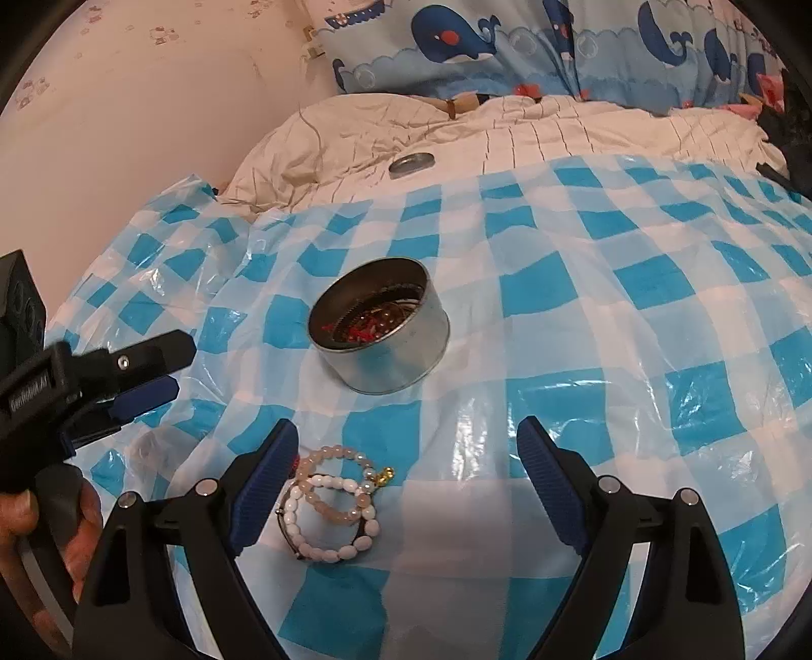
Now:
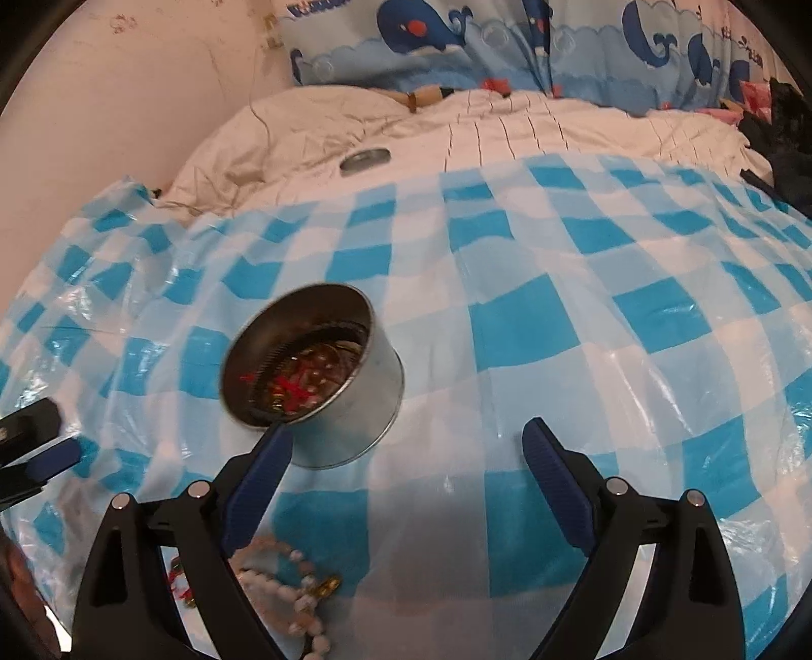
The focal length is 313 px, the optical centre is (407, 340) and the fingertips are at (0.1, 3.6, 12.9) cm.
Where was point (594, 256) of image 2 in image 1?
[602, 240]
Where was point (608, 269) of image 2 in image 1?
[612, 250]
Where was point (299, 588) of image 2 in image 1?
[360, 479]
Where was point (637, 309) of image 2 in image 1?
[632, 278]
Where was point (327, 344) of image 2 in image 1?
[391, 302]
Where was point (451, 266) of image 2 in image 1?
[487, 249]
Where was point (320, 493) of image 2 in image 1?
[382, 408]
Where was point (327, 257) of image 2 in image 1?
[386, 244]
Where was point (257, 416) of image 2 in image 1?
[338, 348]
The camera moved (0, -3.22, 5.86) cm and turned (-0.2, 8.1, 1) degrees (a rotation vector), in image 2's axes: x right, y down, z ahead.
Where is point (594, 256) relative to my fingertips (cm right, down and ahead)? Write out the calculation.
Same point in image 1: (602, 240)
Lens distortion: too large to triangulate
Estimated depth ≈ 20.8 cm
Right of the camera ≈ 14.6 cm
Down from the camera ≈ -6.7 cm
Offset = (right, down, depth) - fingertips = (14.6, -6.7, 20.8) - (0.1, 3.6, 12.9) = (14.5, -10.3, 7.9) cm
Between the fingers? no
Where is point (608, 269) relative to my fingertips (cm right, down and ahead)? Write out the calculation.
Same point in image 1: (612, 250)
Lens distortion: too large to triangulate
Estimated depth ≈ 19.3 cm
Right of the camera ≈ 14.8 cm
Down from the camera ≈ -5.3 cm
Offset = (right, down, depth) - fingertips = (14.8, -5.3, 19.3) - (0.1, 3.6, 12.9) = (14.7, -8.9, 6.4) cm
Between the fingers? no
